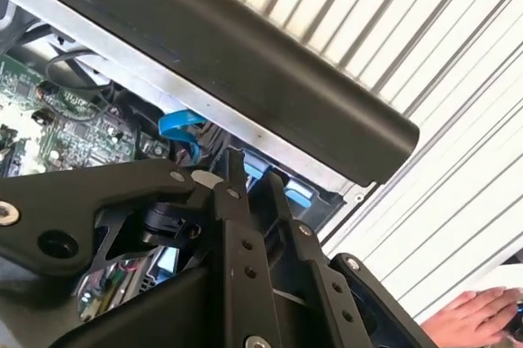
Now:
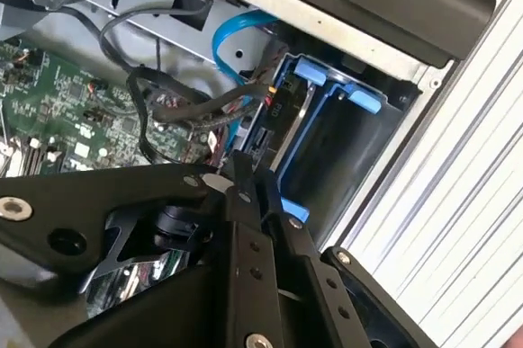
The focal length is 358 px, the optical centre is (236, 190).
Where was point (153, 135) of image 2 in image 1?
[107, 142]
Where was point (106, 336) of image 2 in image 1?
on the gripper
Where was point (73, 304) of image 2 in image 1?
on the gripper
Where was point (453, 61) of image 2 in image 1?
[375, 183]
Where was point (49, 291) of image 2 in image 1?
on the gripper
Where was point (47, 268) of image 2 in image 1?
on the gripper
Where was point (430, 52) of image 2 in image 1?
[356, 174]
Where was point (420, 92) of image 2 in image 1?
[345, 202]
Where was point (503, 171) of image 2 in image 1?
[430, 203]
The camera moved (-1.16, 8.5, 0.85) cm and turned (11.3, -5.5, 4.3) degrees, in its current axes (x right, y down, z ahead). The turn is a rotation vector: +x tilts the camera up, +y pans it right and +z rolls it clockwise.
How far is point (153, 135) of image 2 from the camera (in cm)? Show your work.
In image 1: (107, 142)
Lens distortion: small
With the camera's turn undone = (107, 142) rotated by (-11.3, 5.5, -4.3) degrees = (145, 221)
Disparity in y = 221 - 135 = 86 px
Pixels from centre = 221 - 190 = 31 px
Depth = (focal length * move down - pixels from centre * move ahead) / disparity = (358 * 8.5 - 31 * 0.85) / 86 = (3043 - 26.35) / 86 = 3016.65 / 86 = 35.1 cm
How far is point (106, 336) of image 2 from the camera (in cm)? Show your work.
In image 1: it moves with the camera, so can't triangulate
Depth ~ 6.2 cm
